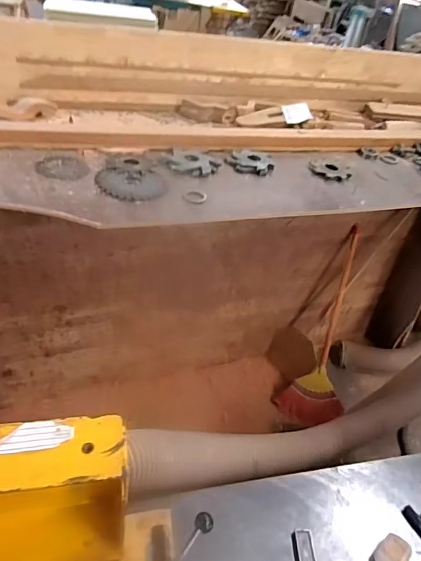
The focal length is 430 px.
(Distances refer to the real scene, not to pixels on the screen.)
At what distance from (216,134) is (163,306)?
881 mm

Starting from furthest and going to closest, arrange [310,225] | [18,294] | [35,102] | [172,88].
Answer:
[310,225]
[18,294]
[172,88]
[35,102]

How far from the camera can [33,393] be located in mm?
1778

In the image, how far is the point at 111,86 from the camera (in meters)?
1.134

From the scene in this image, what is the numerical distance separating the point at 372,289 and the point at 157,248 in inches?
50.03

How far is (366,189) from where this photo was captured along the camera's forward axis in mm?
1054

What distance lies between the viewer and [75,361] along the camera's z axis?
1.826 m

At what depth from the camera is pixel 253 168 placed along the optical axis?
3.361ft

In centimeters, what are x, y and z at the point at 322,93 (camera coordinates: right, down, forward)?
(36.5, -60.8, 138.6)

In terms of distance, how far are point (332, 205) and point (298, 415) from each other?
1369mm

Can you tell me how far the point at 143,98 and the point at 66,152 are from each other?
0.339m

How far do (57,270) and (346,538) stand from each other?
1.199 metres

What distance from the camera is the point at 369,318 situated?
8.026ft

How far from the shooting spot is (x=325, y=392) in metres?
2.022

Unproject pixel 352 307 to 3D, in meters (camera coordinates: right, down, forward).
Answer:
(0.735, 0.141, 2.201)

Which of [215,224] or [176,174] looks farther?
[215,224]

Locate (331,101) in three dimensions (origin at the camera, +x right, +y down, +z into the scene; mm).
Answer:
(396, -588, 1401)

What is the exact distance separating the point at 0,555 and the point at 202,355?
1.498 metres

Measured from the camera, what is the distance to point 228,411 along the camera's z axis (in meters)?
2.122

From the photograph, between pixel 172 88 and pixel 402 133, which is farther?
pixel 402 133

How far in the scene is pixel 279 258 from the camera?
1.900m

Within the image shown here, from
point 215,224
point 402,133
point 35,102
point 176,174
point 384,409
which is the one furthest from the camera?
point 384,409

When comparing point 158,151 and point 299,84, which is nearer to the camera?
point 158,151
